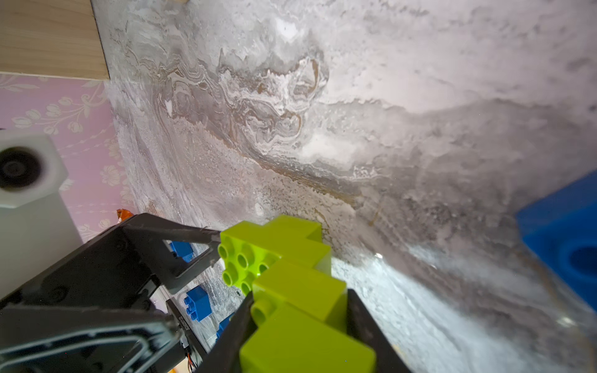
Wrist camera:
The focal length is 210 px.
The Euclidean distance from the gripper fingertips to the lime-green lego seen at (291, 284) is 2 cm.
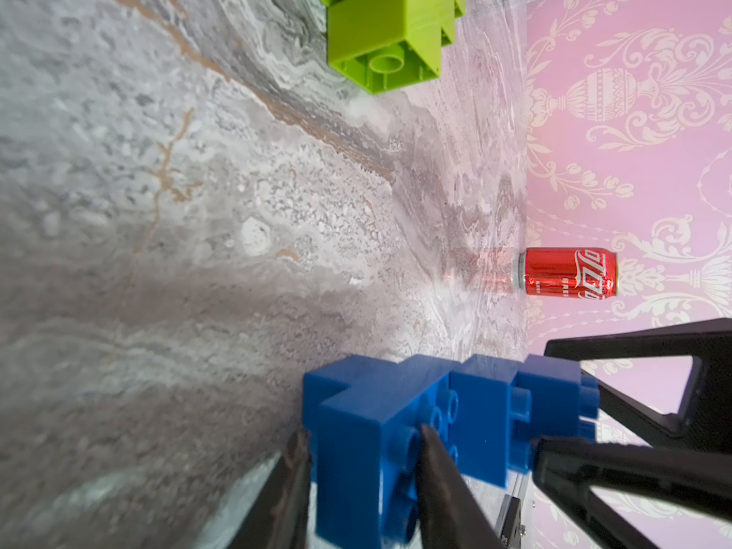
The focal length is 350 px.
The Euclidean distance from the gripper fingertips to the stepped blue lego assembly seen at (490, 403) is 4 cm.
